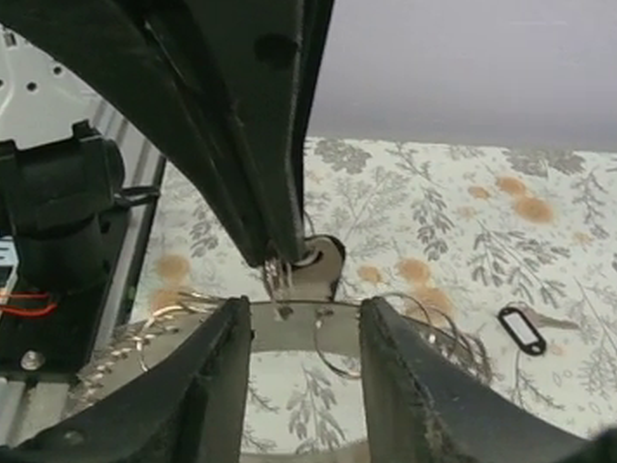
Between the point at <108, 295> and the point at <491, 177>, the more distant from the lens is the point at <491, 177>.
The range from the camera to the point at <522, 342> is 20.5 inches.
From the viewpoint of this photo, the point at <387, 61> is 29.5 inches away.
The camera sees the point at <578, 139> at a depth of 32.2 inches.
Along the camera's viewing axis, the point at <108, 196> is 18.1 inches out.
